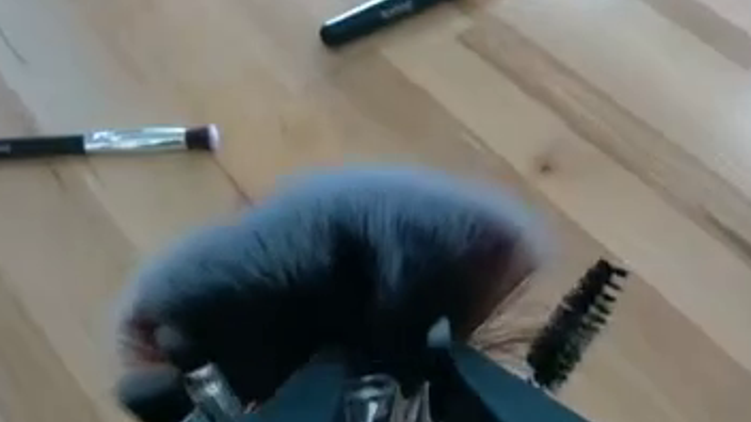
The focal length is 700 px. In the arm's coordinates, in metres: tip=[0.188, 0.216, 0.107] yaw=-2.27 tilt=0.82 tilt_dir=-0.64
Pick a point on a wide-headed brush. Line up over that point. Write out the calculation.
Wide-headed brush: pixel (333, 269)
Spot straight below the gripper: (406, 381)
Gap right in the picture ≈ -0.011 m
Gap up in the picture ≈ 0.017 m
Picture right, in the arm's axes = (cos(yaw), sin(yaw)) = (cos(-2.27), sin(-2.27)) = (-0.644, -0.765)
Picture up, in the arm's axes = (-sin(yaw), cos(yaw)) = (0.765, -0.644)
Move = gap right × picture right + gap up × picture up = -0.011 × (-0.644, -0.765) + 0.017 × (0.765, -0.644) = (0.020, -0.003) m
New position = tip + move = (0.188, 0.216) + (0.020, -0.003) = (0.208, 0.213) m
Length of the move = √(0.020² + (-0.003)²) = 0.02022 m
Lined up before the move (within 0.02 m)? 0.02022 ≥ 0.02, so no
